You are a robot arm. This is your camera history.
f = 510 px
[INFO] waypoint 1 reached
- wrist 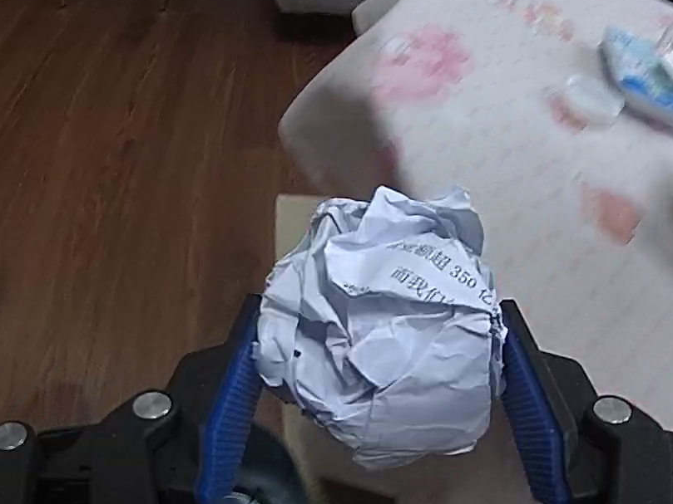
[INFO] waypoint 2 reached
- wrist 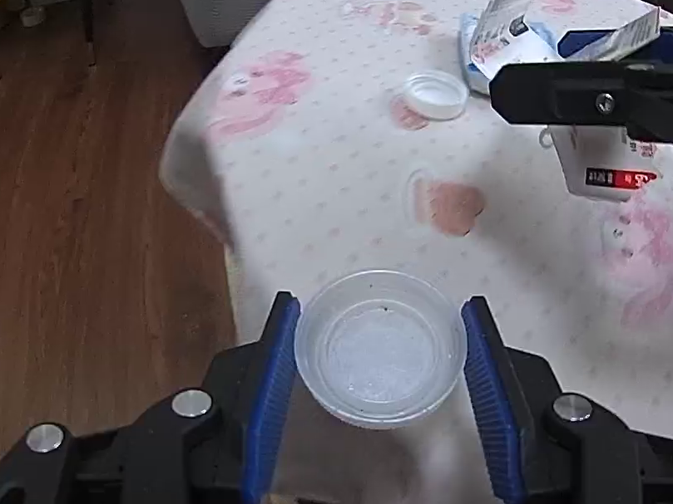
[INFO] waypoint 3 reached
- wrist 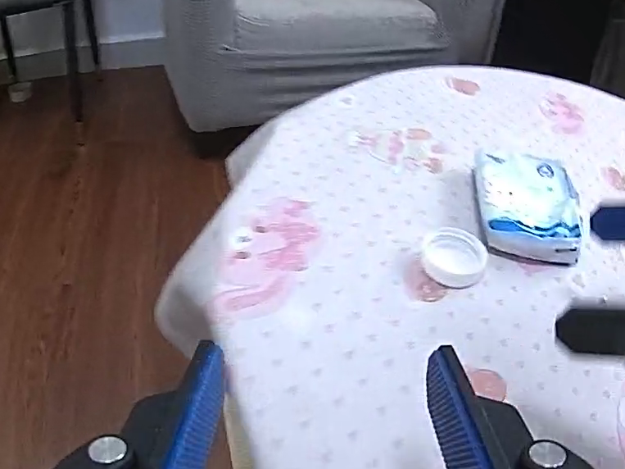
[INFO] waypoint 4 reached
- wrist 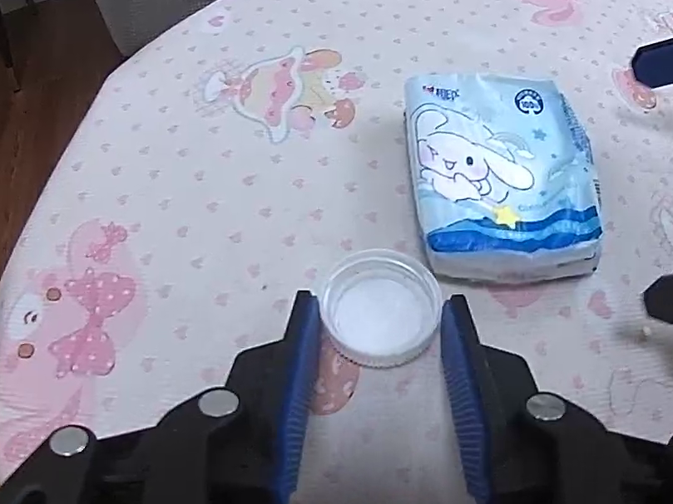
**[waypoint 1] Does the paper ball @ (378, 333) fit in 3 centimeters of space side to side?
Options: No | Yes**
No

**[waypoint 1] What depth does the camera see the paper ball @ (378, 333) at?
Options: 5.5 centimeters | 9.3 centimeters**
9.3 centimeters

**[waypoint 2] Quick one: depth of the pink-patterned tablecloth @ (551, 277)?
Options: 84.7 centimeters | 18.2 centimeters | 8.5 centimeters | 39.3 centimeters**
18.2 centimeters

